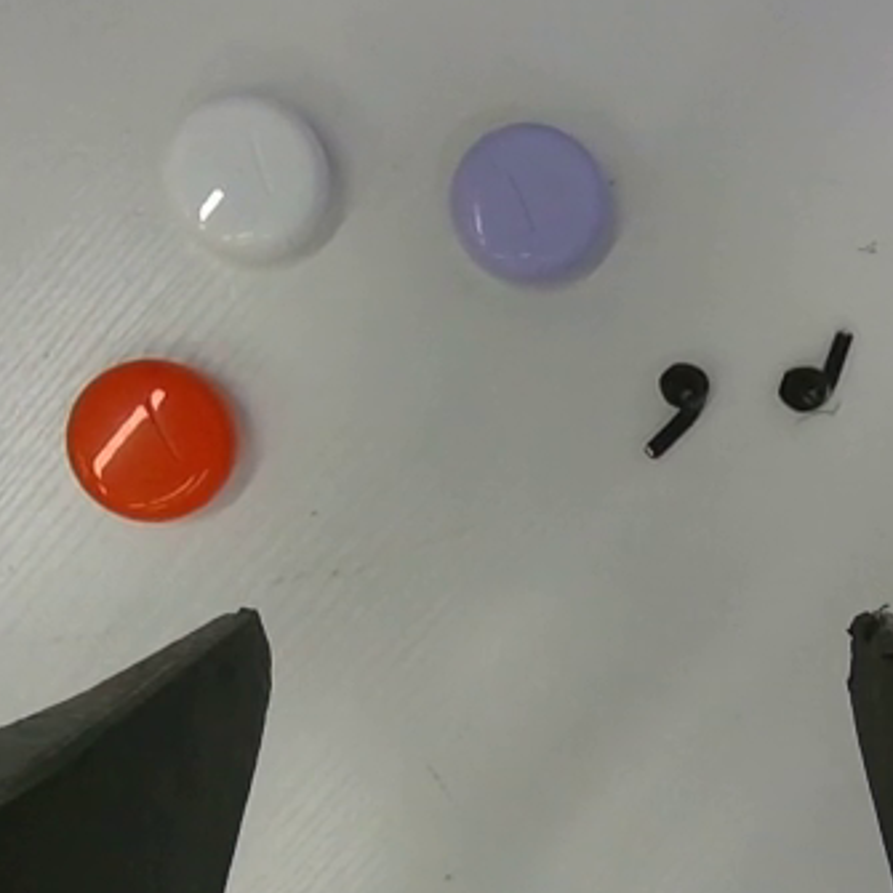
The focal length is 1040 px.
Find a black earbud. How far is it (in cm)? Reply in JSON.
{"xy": [686, 385], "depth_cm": 34.0}
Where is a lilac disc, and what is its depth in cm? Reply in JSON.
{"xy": [531, 193], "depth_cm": 31.8}
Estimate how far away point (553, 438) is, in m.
0.342
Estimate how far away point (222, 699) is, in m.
0.129
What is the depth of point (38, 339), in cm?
31.7
